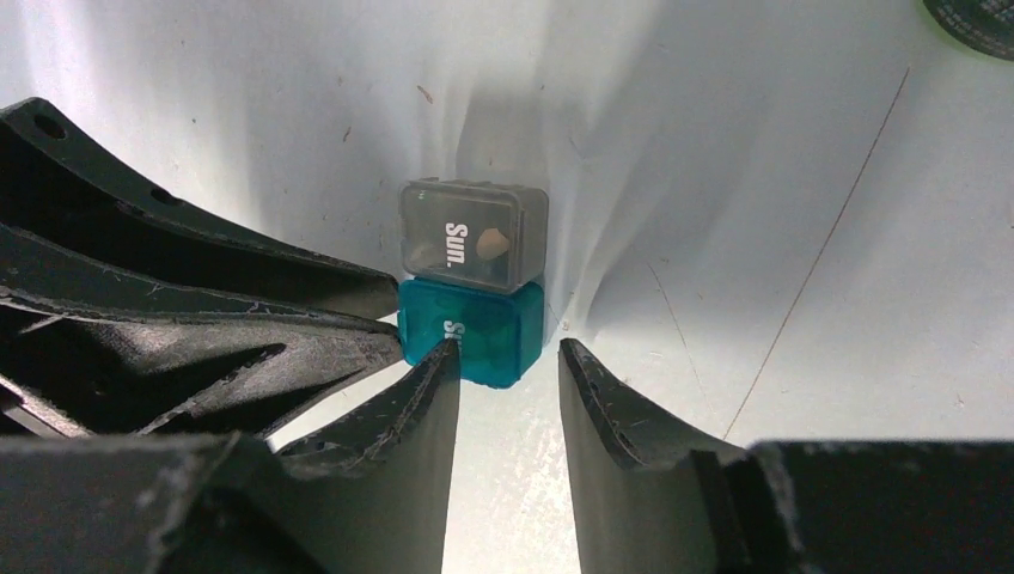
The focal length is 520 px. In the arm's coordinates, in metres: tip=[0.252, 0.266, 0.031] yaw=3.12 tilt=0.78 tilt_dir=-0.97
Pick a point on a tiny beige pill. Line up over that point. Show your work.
Tiny beige pill: pixel (494, 244)
Spot straight below the gripper: (509, 348)
Offset right in the picture ≈ -0.001 m
Offset up in the picture ≈ 0.032 m
Picture right, in the arm's axes = (cos(yaw), sin(yaw)) = (cos(3.12), sin(3.12)) = (-1.000, 0.022)
Picture up, in the arm's axes = (-sin(yaw), cos(yaw)) = (-0.022, -1.000)
Move = offset right × picture right + offset up × picture up = -0.001 × (-1.000, 0.022) + 0.032 × (-0.022, -1.000) = (0.000, -0.032) m
Goal = tip + move = (0.252, 0.266) + (0.000, -0.032) = (0.252, 0.234) m
Length of the move = √(0.000² + (-0.032)²) = 0.032 m
Lined up to begin with (within 0.02 m)? 0.032 ≥ 0.02, so no
